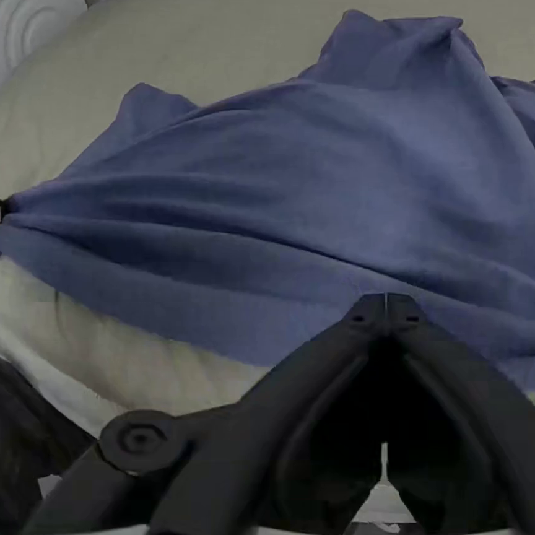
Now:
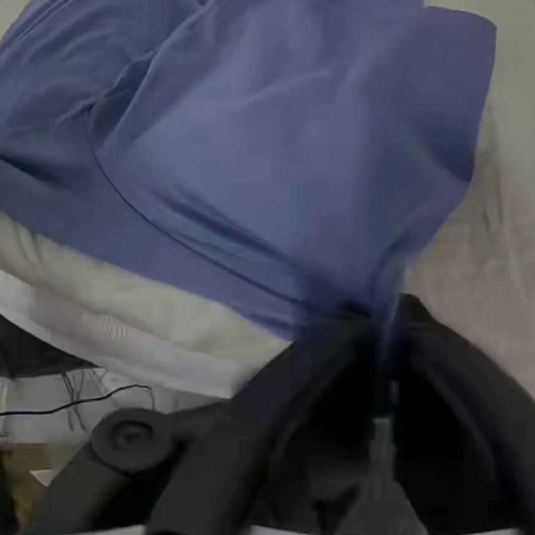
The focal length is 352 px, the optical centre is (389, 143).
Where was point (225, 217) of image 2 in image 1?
hidden
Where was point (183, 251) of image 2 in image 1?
hidden
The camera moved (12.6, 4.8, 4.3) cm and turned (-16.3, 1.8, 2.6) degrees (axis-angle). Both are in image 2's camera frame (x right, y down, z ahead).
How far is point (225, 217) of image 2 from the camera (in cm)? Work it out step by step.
Match in image 1: hidden, so can't triangulate
Depth by eye ≈ 14.4 cm
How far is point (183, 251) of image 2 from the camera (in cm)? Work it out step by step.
Match in image 1: hidden, so can't triangulate
Depth by eye ≈ 14.5 cm
